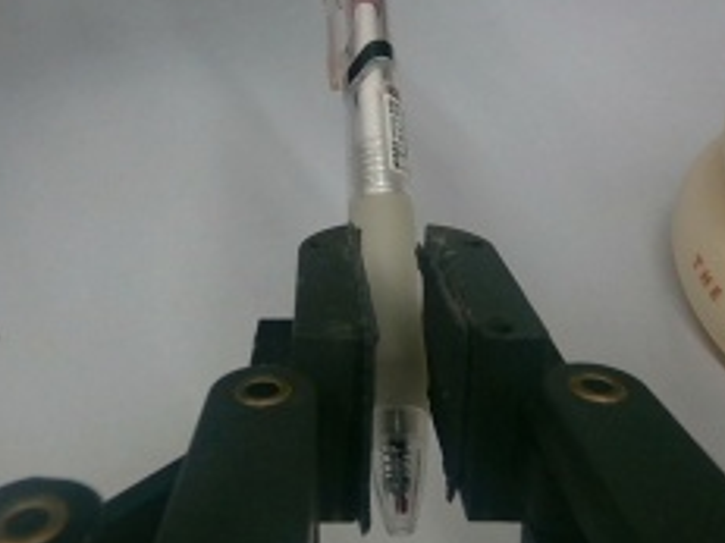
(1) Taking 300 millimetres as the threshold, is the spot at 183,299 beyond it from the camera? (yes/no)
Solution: no
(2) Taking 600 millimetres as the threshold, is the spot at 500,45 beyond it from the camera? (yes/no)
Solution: no
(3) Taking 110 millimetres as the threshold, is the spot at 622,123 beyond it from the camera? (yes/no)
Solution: yes
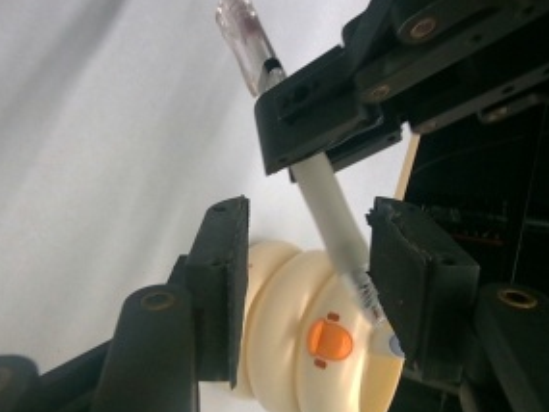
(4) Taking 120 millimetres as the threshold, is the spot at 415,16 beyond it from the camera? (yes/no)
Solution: no
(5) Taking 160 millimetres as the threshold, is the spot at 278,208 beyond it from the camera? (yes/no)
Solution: yes
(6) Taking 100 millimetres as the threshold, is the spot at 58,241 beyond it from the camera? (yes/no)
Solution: yes
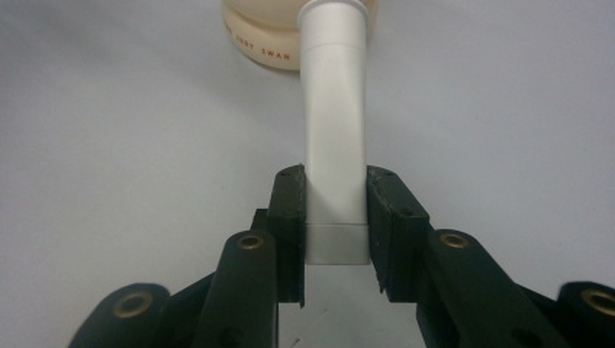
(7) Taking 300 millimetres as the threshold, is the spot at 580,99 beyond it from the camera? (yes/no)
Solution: no
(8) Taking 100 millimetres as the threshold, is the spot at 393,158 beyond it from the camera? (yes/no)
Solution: yes
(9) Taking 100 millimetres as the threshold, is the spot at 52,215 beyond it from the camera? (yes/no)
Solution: yes
